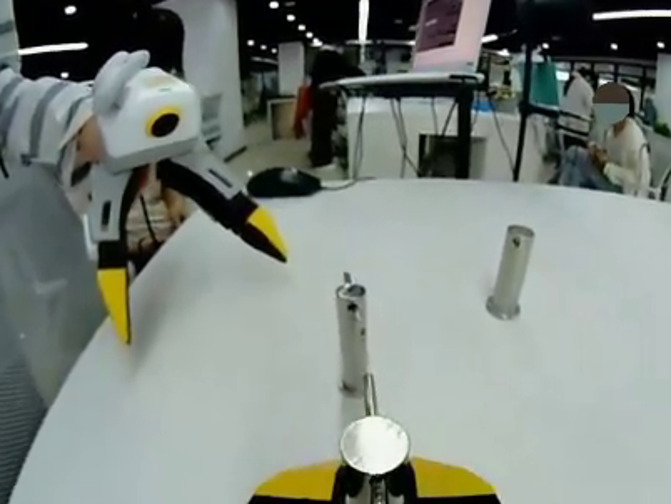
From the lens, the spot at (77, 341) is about 23.9 centimetres away.
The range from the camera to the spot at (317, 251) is 33.9 centimetres.
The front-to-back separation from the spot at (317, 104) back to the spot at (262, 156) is 74.9 centimetres.
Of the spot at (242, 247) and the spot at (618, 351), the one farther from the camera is the spot at (242, 247).
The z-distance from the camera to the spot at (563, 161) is 177.4 centimetres.
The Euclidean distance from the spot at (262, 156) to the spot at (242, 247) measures 442.4 centimetres.
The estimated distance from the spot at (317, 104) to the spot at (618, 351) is 399.3 centimetres.
